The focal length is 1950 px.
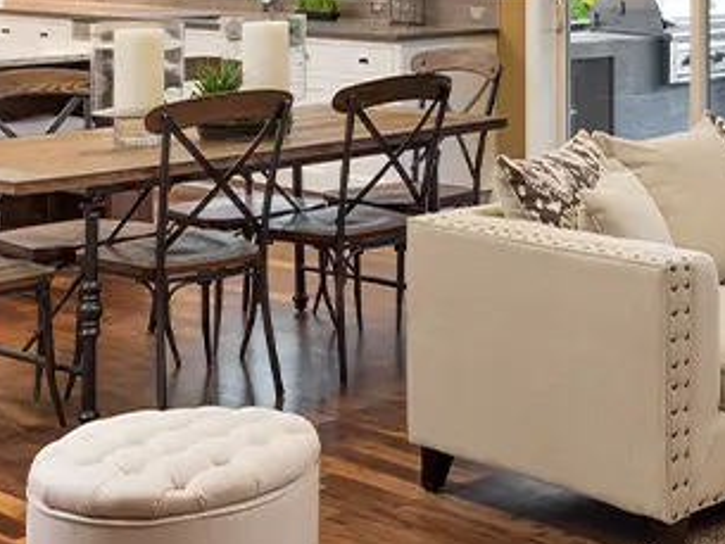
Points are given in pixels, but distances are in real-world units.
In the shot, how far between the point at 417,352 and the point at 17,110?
10.4ft

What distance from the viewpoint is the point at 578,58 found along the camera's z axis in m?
8.32

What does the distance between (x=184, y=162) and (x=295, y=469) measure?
2162 mm

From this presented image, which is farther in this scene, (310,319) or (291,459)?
(310,319)

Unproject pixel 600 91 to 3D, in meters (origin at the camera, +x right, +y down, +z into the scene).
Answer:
(1.00, -0.77, 8.29)

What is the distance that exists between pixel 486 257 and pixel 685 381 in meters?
0.57

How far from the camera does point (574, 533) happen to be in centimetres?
418

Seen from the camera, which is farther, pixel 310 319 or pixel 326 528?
pixel 310 319

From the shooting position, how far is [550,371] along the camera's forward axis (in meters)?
4.07

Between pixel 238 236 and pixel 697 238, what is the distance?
1812 mm

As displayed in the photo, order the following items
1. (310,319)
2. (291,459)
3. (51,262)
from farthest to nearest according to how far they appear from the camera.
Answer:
(310,319), (51,262), (291,459)

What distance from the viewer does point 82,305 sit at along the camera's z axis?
5186mm

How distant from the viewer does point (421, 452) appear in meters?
4.64

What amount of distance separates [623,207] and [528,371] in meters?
0.45

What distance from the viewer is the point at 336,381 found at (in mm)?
5725

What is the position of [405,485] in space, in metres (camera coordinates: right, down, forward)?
(0.10, 0.50, 4.63)

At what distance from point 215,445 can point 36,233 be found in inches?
93.1

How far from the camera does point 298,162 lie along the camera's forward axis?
5.65 m

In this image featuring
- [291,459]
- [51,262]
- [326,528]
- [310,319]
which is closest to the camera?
[291,459]

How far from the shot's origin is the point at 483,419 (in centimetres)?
428

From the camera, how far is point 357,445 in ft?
16.5

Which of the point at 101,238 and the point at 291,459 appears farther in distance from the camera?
the point at 101,238

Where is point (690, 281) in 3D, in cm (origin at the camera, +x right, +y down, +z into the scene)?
(64, 2, 381)
